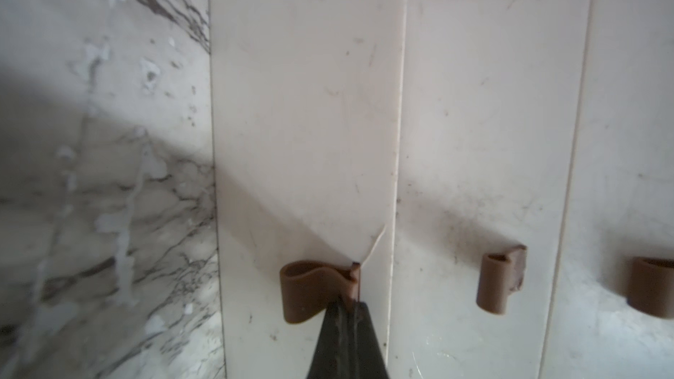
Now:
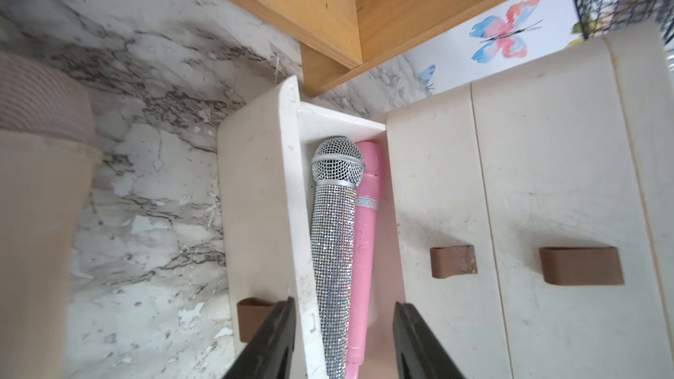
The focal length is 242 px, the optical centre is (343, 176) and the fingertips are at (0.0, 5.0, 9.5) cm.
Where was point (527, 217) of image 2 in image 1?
[623, 210]
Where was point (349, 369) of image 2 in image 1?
out of view
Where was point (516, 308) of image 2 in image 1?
[566, 337]
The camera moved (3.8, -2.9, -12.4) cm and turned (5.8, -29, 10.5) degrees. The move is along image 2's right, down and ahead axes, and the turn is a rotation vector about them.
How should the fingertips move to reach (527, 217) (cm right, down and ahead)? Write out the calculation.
Same point in image 1: (623, 210)
Lens distortion: small
With the camera's turn undone = (623, 210) rotated by (-5.8, 29, -10.5) degrees = (1541, 143)
Disparity in x = 1541 - 527 = 1014 px
Pixels from centre = 1541 - 343 = 1198 px
Depth = (focal length × move right - pixels from centre × move ahead) / disparity = (242 × 3.8 - 1198 × (-12.4)) / 1014 = (919.6 - (-14855.2)) / 1014 = 15774.8 / 1014 = 15.6 cm
Right of the camera ≈ 11.9 cm
Down from the camera ≈ 2.4 cm
From the fingertips = (right, down, depth) - fingertips = (11.9, 2.4, 15.6) - (0.0, 5.0, 9.5) = (11.9, -2.6, 6.1) cm
Between the fingers? no
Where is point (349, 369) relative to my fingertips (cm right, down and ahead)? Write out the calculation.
Same point in image 1: out of view, so can't triangulate
Depth by eye ≈ 20.7 cm
Right of the camera ≈ 0.5 cm
Down from the camera ≈ 15.5 cm
From the fingertips = (right, down, depth) - fingertips = (0.5, 15.5, 20.7) - (0.0, 5.0, 9.5) = (0.5, 10.5, 11.2) cm
Between the fingers? no
